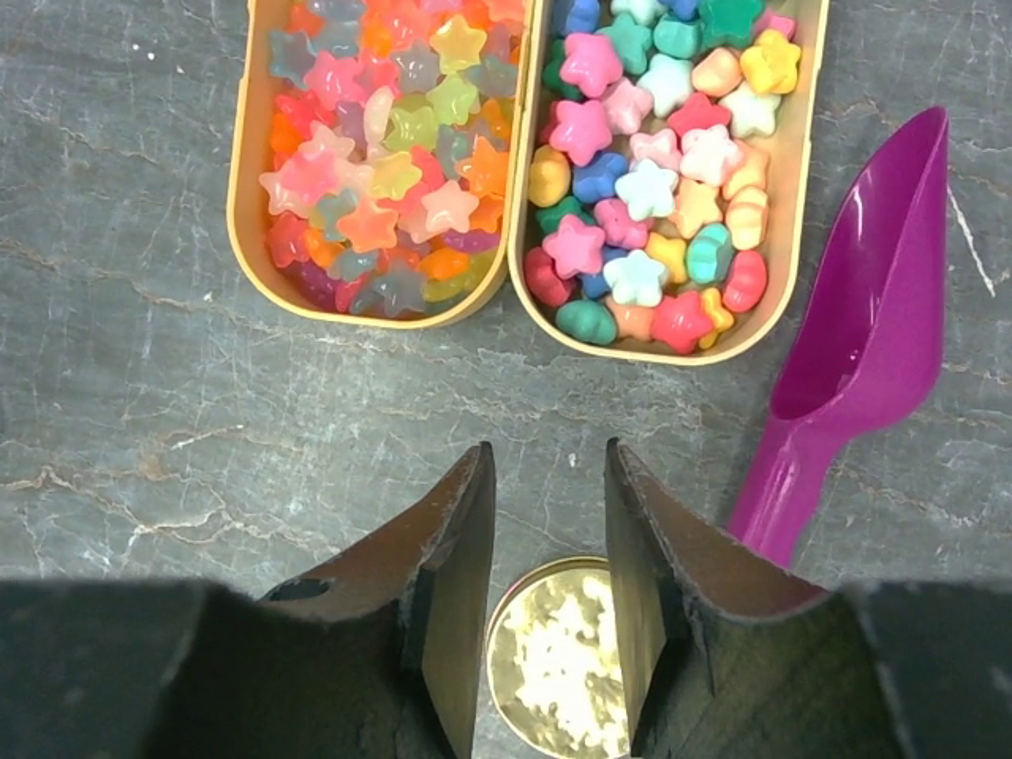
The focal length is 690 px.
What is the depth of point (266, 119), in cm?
25.5
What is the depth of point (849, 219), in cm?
26.3
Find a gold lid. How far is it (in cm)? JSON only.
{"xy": [552, 663], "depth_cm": 27.9}
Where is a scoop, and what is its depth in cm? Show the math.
Position in the image: (854, 383)
Opposite edges: (799, 537), (948, 126)
Size in pixels = √((948 - 799)² + (537 - 126)²) = 437 px
True size ≈ 15.0 cm
Distance from the camera = focal length · true size / size in pixels = 690 · 15.0 / 437 = 23.7 cm
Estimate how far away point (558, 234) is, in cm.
25.1
